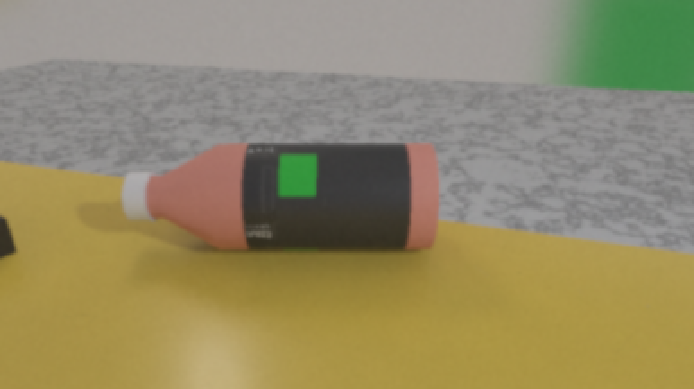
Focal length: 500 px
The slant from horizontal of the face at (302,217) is 88 degrees.
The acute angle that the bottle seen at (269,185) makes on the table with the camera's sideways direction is 1 degree.
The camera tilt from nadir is 66 degrees.
